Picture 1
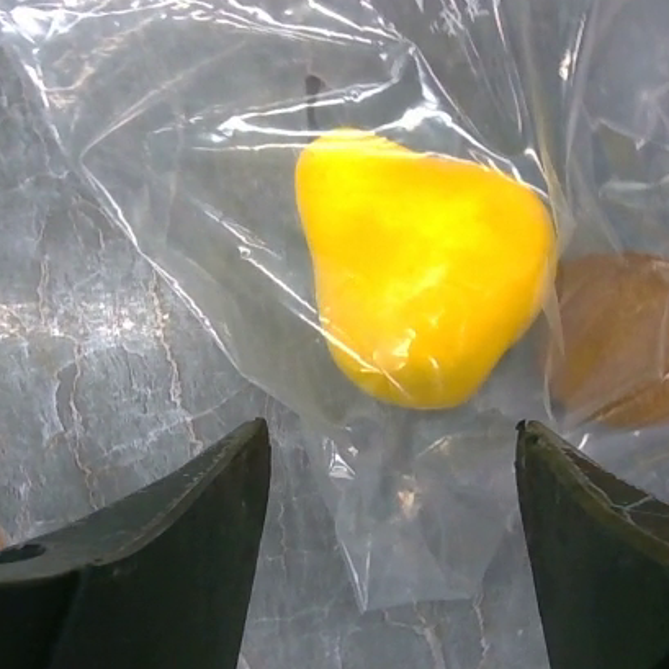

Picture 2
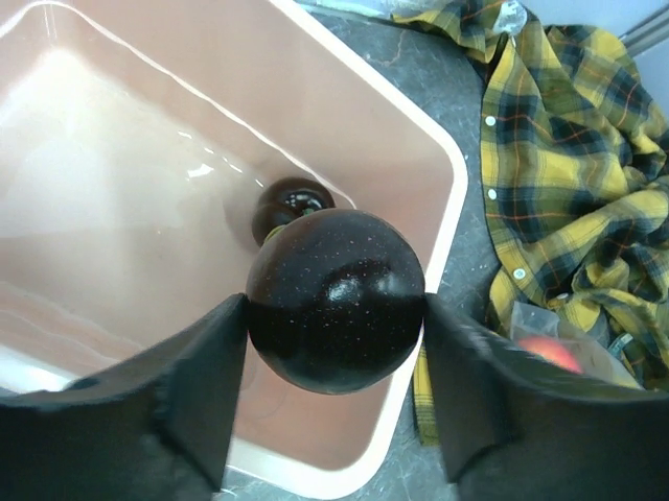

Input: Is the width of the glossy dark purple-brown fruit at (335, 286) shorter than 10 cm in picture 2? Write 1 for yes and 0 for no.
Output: 1
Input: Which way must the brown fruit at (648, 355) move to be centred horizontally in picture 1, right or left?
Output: left
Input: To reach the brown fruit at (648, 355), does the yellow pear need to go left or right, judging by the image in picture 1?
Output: right
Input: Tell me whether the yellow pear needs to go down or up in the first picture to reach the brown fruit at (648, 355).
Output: down
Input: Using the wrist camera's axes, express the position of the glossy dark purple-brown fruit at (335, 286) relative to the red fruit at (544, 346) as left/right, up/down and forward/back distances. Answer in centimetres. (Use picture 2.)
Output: left 19.2, then up 8.0, then back 25.6
